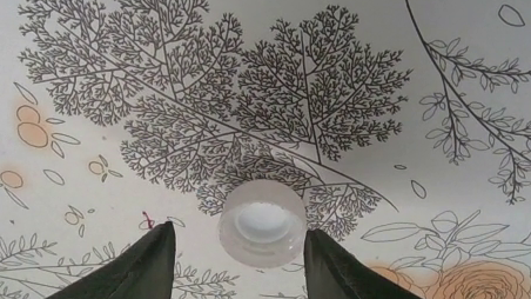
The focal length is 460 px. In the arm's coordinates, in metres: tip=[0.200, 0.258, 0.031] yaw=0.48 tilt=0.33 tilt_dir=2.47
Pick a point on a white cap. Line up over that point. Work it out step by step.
White cap: at (263, 221)
Going straight down, the gripper lands at: (244, 211)
Error right in the picture ≈ 0.007 m
Error up in the picture ≈ -0.004 m
Picture right, in the arm's axes = (cos(yaw), sin(yaw)) = (cos(0.48), sin(0.48)) = (0.887, 0.462)
Picture up, in the arm's axes = (-sin(yaw), cos(yaw)) = (-0.462, 0.887)
Move = error right × picture right + error up × picture up = 0.007 × (0.887, 0.462) + (-0.004) × (-0.462, 0.887) = (0.008, 0.000) m
Goal = tip + move = (0.200, 0.258) + (0.008, 0.000) = (0.208, 0.258) m
Distance to move = √(0.008² + 0.000²) = 0.008 m
Lined up before moving (within 0.02 m)? 0.008 < 0.02, so yes
